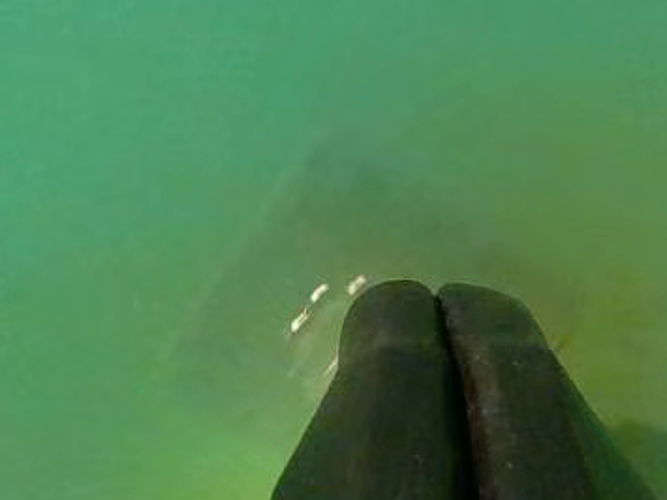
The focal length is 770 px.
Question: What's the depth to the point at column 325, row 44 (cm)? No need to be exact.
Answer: Approx. 10cm

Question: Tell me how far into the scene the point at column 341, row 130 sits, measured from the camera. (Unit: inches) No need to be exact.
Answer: Approx. 4in

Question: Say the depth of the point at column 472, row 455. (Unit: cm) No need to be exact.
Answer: Approx. 7cm

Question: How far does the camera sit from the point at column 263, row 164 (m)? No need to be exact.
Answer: Approx. 0.11m

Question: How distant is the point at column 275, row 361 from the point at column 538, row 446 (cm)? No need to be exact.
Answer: Approx. 6cm

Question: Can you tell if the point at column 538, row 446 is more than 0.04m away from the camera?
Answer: Yes

